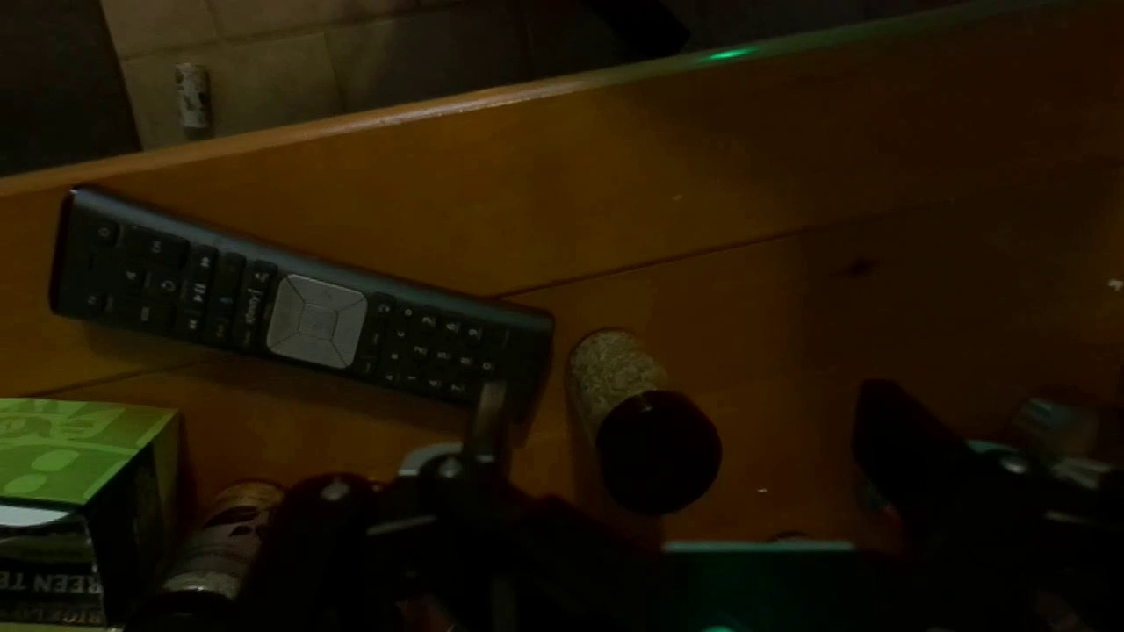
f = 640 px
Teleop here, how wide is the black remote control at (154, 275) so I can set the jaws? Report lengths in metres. around 0.044 metres
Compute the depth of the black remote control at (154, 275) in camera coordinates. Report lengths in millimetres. around 251 millimetres
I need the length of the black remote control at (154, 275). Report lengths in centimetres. around 19.5 centimetres
